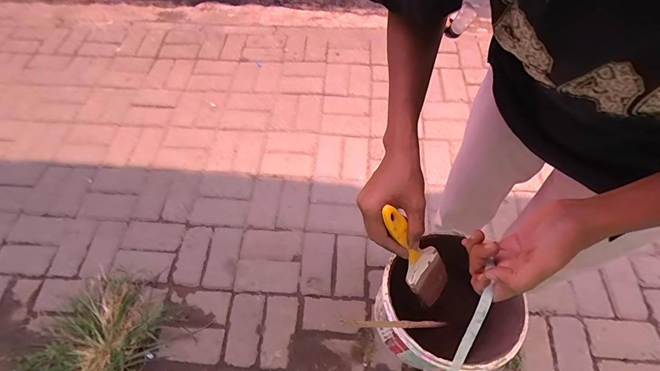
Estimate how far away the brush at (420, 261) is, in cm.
43.0
